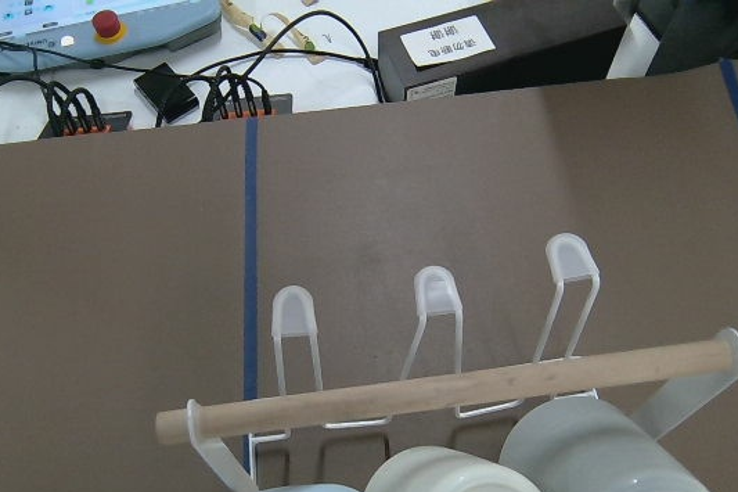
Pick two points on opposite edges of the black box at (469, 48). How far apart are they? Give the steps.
Real size: about 23.4 cm
Edges: (380, 58), (622, 31)
Size in pixels = sqrt((622 - 380)^2 + (58 - 31)^2) = 244 px
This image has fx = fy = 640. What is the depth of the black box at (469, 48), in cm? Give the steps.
Depth = focal length * real size / size in pixels = 640 * 23.4 / 244 = 61.4 cm
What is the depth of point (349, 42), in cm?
72.5
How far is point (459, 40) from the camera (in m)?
0.620
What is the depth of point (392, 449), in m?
0.424
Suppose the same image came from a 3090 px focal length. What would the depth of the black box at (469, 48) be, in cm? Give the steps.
Depth = focal length * real size / size in pixels = 3090 * 23.4 / 244 = 296.3 cm
